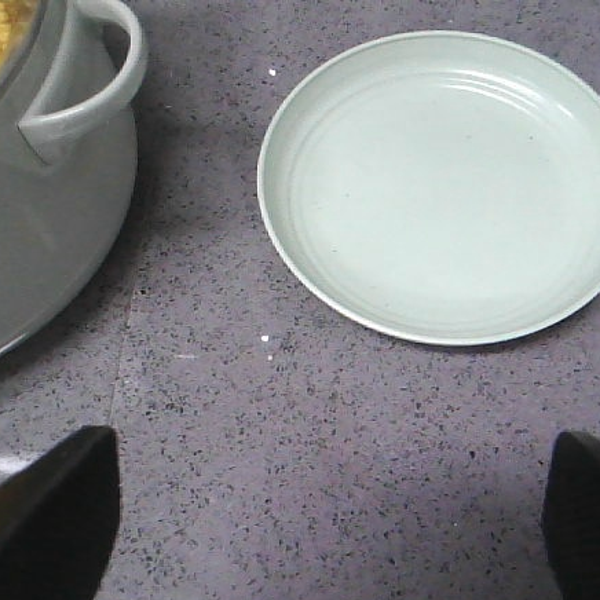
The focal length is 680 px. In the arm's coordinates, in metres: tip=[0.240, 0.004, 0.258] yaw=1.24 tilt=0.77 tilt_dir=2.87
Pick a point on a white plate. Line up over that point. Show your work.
White plate: at (447, 182)
Going straight down, the gripper lands at: (353, 552)
Offset right in the picture ≈ 0.049 m
Offset up in the picture ≈ 0.191 m
Picture right, in the arm's axes = (cos(yaw), sin(yaw)) = (cos(1.24), sin(1.24)) = (0.325, 0.946)
Picture up, in the arm's axes = (-sin(yaw), cos(yaw)) = (-0.946, 0.325)
Move = offset right × picture right + offset up × picture up = 0.049 × (0.325, 0.946) + 0.191 × (-0.946, 0.325) = (-0.165, 0.108) m
Goal = tip + move = (0.240, 0.004) + (-0.165, 0.108) = (0.075, 0.112) m
Length of the move = √((-0.165)² + 0.108²) = 0.197 m
Lined up before the move (within 0.02 m)? 0.197 ≥ 0.02, so no
